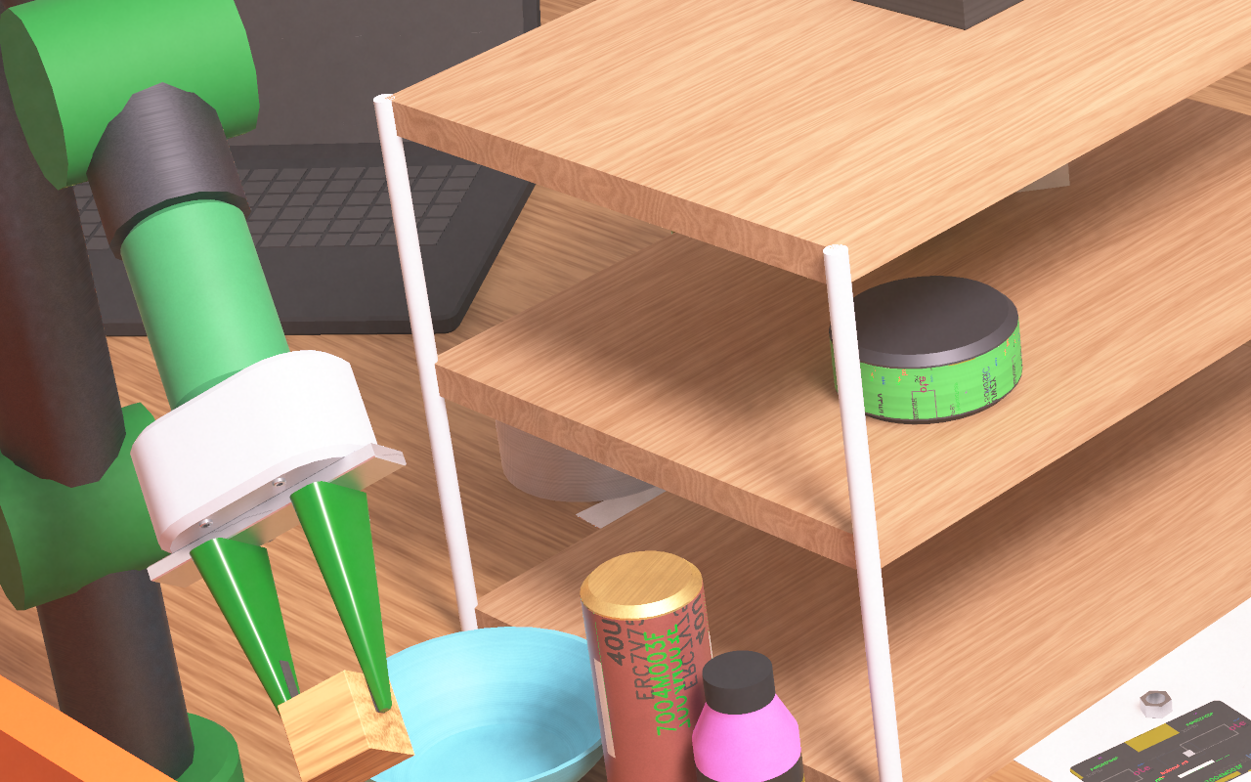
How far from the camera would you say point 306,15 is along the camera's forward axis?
2309 millimetres

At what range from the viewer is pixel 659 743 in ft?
5.185

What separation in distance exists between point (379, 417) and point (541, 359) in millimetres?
317

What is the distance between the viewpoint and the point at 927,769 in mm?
1625

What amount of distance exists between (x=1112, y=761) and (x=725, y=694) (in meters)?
0.206

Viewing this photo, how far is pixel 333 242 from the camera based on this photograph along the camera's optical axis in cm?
220.2

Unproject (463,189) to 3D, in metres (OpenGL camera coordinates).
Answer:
(-0.099, 0.124, -2.249)

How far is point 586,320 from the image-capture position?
5.753 ft

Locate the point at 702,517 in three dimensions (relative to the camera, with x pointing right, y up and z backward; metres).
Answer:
(0.039, -0.064, -1.847)

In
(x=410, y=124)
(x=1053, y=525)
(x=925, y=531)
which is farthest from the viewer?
(x=1053, y=525)

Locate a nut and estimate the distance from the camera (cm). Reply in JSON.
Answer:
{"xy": [1155, 704], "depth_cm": 166.7}

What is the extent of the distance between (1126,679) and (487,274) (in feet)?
1.959

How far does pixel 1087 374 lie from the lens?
164.4 centimetres

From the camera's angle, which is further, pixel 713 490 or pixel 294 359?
pixel 713 490

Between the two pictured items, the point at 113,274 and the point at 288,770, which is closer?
the point at 288,770

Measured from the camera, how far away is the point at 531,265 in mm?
2172

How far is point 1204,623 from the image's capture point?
1.729 metres

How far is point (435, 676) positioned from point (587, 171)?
11.20 inches

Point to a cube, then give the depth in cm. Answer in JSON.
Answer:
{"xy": [343, 731], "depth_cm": 129.5}
